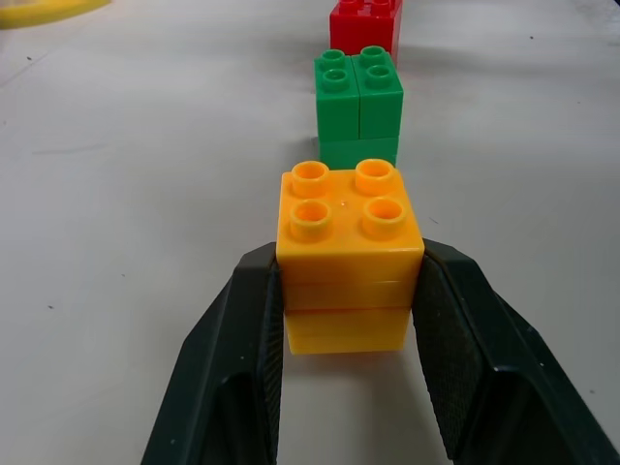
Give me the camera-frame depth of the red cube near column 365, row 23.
I'd estimate 6.8in.
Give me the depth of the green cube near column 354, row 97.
I'd estimate 4.8in.
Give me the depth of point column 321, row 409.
I'd estimate 3.4in.
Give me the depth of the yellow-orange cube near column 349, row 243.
I'd estimate 3.1in.
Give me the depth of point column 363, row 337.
I'd estimate 3.9in.
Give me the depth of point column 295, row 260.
I'd estimate 3.2in.
